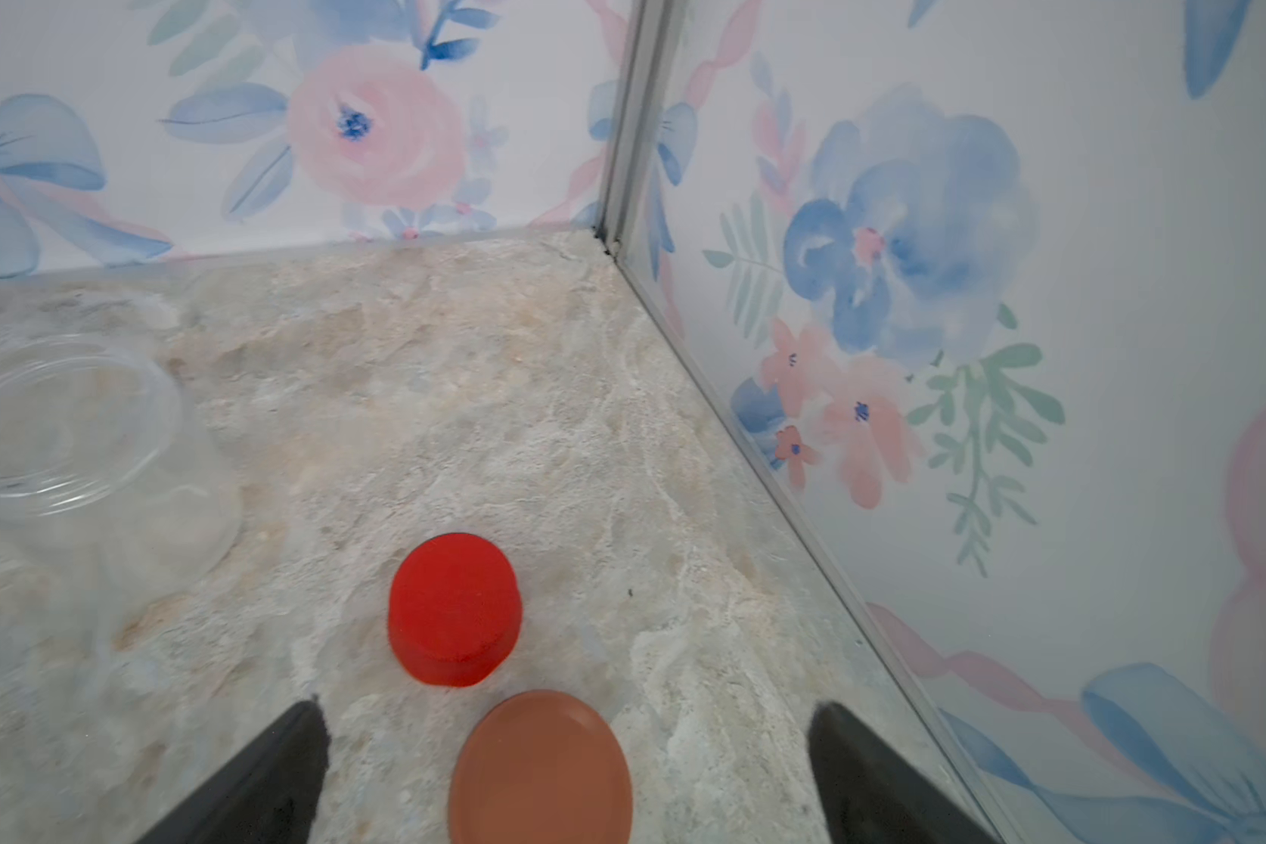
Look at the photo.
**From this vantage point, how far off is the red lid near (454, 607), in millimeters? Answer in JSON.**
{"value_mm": 257}

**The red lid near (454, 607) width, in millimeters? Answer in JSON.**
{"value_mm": 67}

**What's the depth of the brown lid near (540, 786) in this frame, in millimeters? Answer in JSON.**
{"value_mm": 227}

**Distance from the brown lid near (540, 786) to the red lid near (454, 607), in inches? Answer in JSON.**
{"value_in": 3.4}

